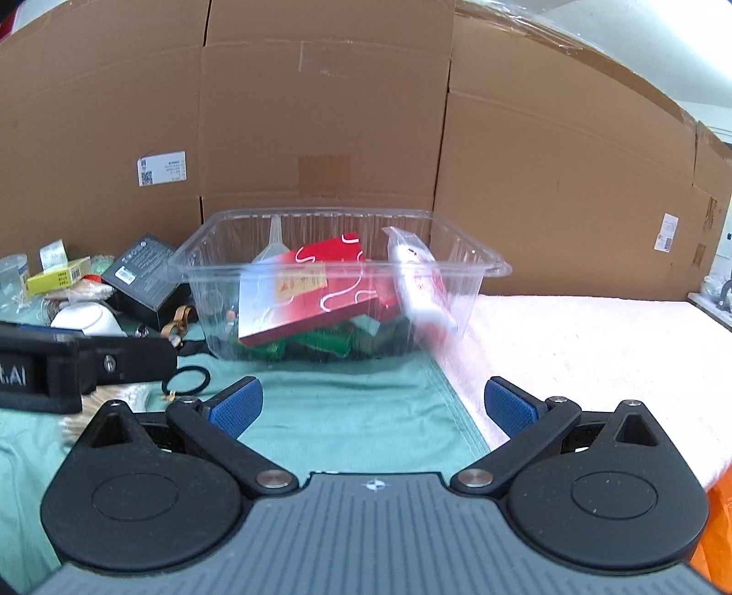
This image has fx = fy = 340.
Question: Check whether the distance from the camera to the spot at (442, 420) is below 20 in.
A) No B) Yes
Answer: B

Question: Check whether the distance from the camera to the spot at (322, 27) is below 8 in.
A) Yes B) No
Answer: B

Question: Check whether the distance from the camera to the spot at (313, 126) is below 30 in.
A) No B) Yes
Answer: B

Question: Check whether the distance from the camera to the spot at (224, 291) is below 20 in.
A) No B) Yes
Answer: B

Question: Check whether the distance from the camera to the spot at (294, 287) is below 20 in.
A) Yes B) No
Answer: A

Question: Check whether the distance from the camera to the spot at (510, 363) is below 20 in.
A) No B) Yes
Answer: B

